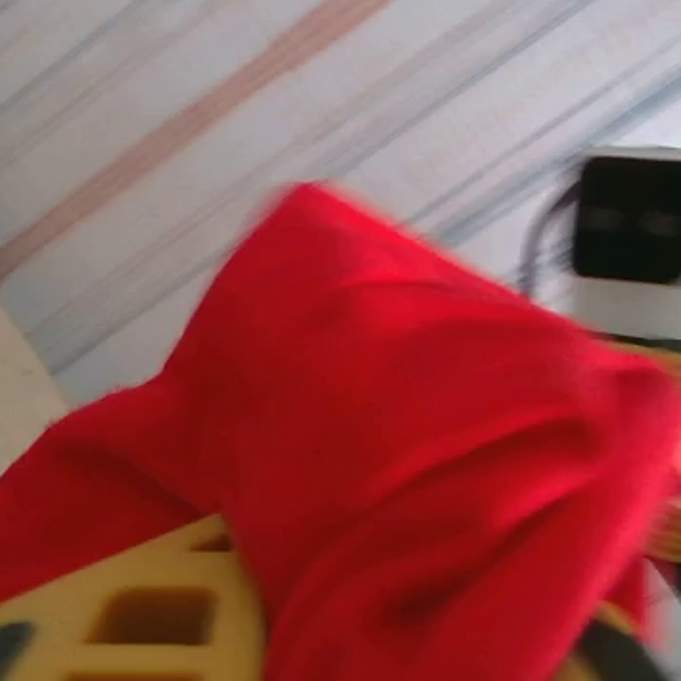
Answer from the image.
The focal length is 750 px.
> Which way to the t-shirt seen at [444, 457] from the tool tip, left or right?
right
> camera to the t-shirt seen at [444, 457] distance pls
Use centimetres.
6.6 cm
